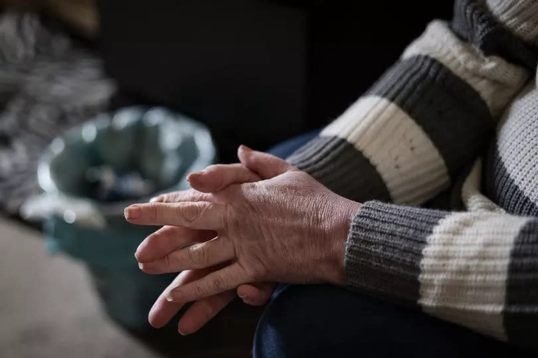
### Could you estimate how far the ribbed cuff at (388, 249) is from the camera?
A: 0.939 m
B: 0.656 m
A: 0.939 m

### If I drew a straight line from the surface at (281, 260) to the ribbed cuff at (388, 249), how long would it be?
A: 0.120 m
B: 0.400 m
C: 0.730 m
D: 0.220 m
A: 0.120 m

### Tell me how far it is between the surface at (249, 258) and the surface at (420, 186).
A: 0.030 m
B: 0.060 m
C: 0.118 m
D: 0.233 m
D: 0.233 m

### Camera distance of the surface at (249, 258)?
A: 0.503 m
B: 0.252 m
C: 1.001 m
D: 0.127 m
C: 1.001 m

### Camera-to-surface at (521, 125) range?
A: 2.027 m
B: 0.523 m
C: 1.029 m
C: 1.029 m

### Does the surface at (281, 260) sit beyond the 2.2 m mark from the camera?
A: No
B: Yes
A: No

